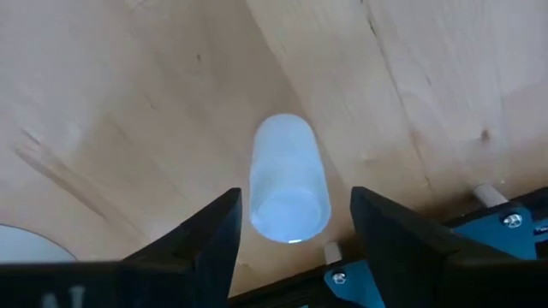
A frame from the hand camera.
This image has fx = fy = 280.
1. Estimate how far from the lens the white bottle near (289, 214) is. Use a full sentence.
The camera sees the white bottle near (289, 214) at a depth of 0.107 m.
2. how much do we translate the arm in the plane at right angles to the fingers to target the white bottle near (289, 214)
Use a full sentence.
Lining up the fingers on the white bottle near (289, 214) means moving them 0.004 m left and 0.005 m down.
